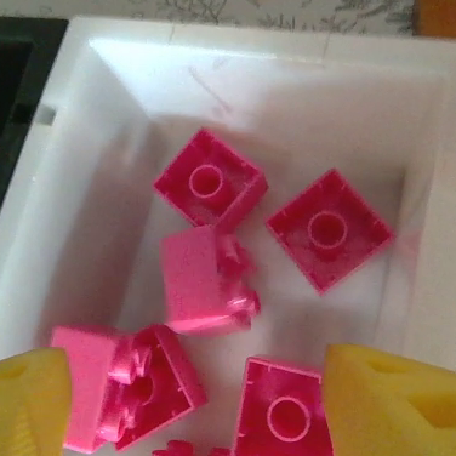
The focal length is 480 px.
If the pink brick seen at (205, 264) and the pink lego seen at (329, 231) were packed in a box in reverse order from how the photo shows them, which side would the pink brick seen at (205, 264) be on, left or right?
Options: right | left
right
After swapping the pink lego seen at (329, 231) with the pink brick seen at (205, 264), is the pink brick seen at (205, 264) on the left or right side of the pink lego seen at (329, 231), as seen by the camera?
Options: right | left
right
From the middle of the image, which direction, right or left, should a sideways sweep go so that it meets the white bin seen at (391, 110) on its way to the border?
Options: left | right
right
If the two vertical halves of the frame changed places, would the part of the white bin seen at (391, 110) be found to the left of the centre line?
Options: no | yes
yes
